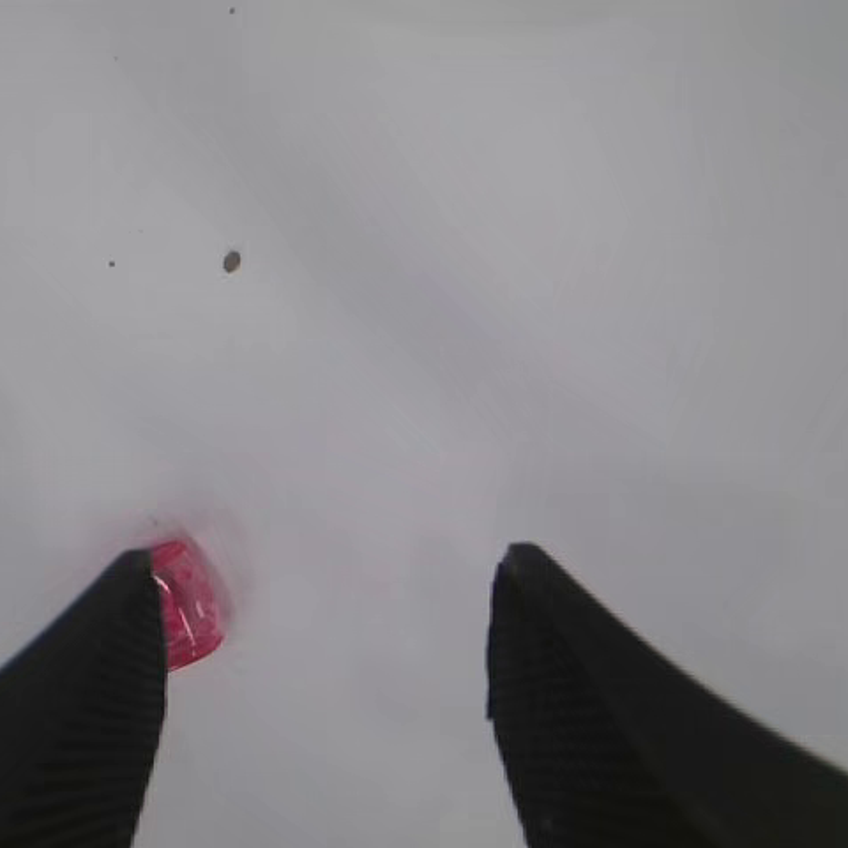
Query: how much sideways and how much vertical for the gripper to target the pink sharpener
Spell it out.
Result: left: four centimetres, then down: ten centimetres
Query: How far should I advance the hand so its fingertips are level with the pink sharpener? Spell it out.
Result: twelve centimetres
